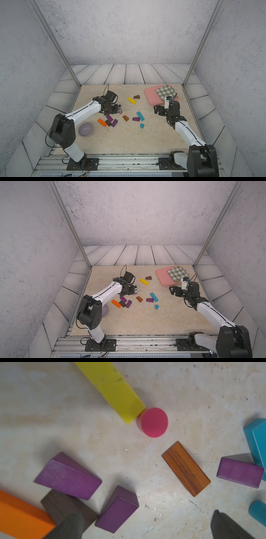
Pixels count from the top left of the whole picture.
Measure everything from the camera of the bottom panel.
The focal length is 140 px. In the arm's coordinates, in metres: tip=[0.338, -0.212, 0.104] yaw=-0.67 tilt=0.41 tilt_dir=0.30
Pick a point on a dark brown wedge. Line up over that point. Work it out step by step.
Dark brown wedge: at (65, 505)
Going straight down, the gripper lands at: (125, 467)
Error right in the image ≈ -0.070 m
Error up in the image ≈ -0.034 m
Image right, in the arm's axes = (cos(yaw), sin(yaw)) = (cos(-0.67), sin(-0.67)) = (0.784, -0.621)
Image up, in the arm's axes = (-sin(yaw), cos(yaw)) = (0.621, 0.784)
Move = error right × image right + error up × image up = -0.070 × (0.784, -0.621) + (-0.034) × (0.621, 0.784) = (-0.076, 0.017) m
Goal = tip + move = (0.338, -0.212) + (-0.076, 0.017) = (0.262, -0.195) m
Length of the move = √((-0.076)² + 0.017²) = 0.078 m
Lined up to begin with (within 0.02 m)? 0.078 ≥ 0.02, so no
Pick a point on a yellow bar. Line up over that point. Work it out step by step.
Yellow bar: at (106, 378)
Going straight down, the gripper lands at: (125, 467)
Error right in the image ≈ -0.020 m
Error up in the image ≈ 0.096 m
Image right, in the arm's axes = (cos(yaw), sin(yaw)) = (cos(-0.67), sin(-0.67)) = (0.784, -0.621)
Image up, in the arm's axes = (-sin(yaw), cos(yaw)) = (0.621, 0.784)
Move = error right × image right + error up × image up = -0.020 × (0.784, -0.621) + 0.096 × (0.621, 0.784) = (0.044, 0.088) m
Goal = tip + move = (0.338, -0.212) + (0.044, 0.088) = (0.382, -0.124) m
Length of the move = √(0.044² + 0.088²) = 0.098 m
Lined up to begin with (within 0.02 m)? 0.098 ≥ 0.02, so no
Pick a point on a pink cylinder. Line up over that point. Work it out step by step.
Pink cylinder: at (154, 422)
Going straight down, the gripper lands at: (125, 467)
Error right in the image ≈ 0.027 m
Error up in the image ≈ 0.055 m
Image right, in the arm's axes = (cos(yaw), sin(yaw)) = (cos(-0.67), sin(-0.67)) = (0.784, -0.621)
Image up, in the arm's axes = (-sin(yaw), cos(yaw)) = (0.621, 0.784)
Move = error right × image right + error up × image up = 0.027 × (0.784, -0.621) + 0.055 × (0.621, 0.784) = (0.055, 0.026) m
Goal = tip + move = (0.338, -0.212) + (0.055, 0.026) = (0.393, -0.186) m
Length of the move = √(0.055² + 0.026²) = 0.061 m
Lined up to begin with (within 0.02 m)? 0.061 ≥ 0.02, so no
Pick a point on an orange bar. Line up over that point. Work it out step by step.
Orange bar: at (7, 514)
Going straight down, the gripper lands at: (125, 467)
Error right in the image ≈ -0.127 m
Error up in the image ≈ -0.035 m
Image right, in the arm's axes = (cos(yaw), sin(yaw)) = (cos(-0.67), sin(-0.67)) = (0.784, -0.621)
Image up, in the arm's axes = (-sin(yaw), cos(yaw)) = (0.621, 0.784)
Move = error right × image right + error up × image up = -0.127 × (0.784, -0.621) + (-0.035) × (0.621, 0.784) = (-0.121, 0.051) m
Goal = tip + move = (0.338, -0.212) + (-0.121, 0.051) = (0.217, -0.161) m
Length of the move = √((-0.121)² + 0.051²) = 0.131 m
Lined up to begin with (within 0.02 m)? 0.131 ≥ 0.02, so no
